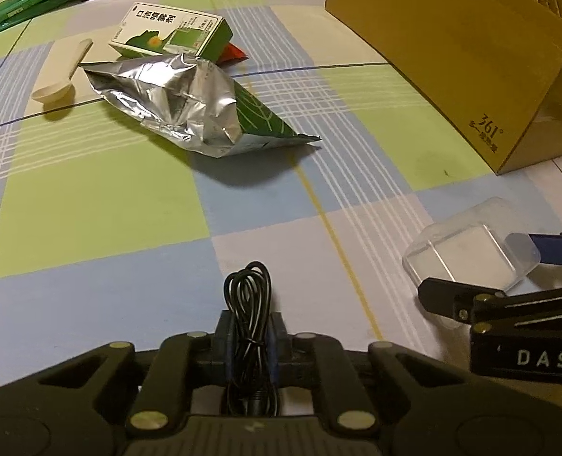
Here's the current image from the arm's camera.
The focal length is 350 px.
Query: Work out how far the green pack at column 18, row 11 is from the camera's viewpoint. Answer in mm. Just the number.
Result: 364
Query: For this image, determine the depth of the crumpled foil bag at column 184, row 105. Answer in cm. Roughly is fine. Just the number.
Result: 23
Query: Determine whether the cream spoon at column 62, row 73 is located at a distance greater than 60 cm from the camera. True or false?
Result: False.
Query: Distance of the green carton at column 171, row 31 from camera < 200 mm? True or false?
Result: False.
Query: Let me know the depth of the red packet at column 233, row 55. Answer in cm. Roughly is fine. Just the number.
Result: 32
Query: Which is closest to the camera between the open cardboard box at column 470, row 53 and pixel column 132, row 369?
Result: pixel column 132, row 369
